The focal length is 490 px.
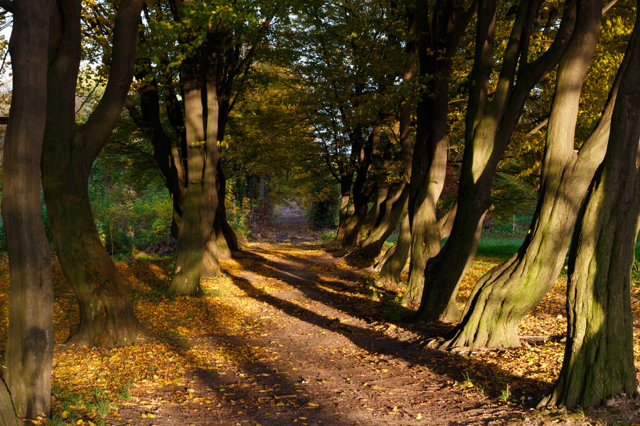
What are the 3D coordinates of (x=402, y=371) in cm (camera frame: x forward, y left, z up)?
(620, -106, -202)

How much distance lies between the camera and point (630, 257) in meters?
4.40

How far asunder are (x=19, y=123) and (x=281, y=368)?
14.0 feet

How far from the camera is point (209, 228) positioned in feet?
38.2

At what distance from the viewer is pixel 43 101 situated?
14.6ft

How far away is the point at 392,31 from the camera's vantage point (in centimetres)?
1323

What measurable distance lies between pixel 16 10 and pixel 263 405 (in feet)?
14.4

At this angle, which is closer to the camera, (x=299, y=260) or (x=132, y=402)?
(x=132, y=402)

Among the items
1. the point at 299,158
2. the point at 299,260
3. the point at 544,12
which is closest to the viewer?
the point at 544,12

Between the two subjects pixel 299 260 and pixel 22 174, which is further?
pixel 299 260

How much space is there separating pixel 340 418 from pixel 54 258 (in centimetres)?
1475

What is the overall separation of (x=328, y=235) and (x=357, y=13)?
58.1ft

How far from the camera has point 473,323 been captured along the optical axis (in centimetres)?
664

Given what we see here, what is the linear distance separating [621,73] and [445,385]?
382 centimetres

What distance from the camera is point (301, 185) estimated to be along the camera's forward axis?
3064cm

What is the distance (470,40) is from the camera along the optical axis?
13227mm

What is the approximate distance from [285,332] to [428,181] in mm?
4200

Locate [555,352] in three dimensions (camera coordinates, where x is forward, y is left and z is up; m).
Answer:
(6.34, -3.07, -1.83)

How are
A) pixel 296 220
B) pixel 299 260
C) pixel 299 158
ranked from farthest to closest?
1. pixel 296 220
2. pixel 299 158
3. pixel 299 260

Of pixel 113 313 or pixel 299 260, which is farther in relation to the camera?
pixel 299 260

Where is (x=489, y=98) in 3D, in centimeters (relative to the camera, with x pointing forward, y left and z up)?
(1165, -408, 276)

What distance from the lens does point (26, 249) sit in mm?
4328

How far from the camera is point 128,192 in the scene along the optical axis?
27688mm
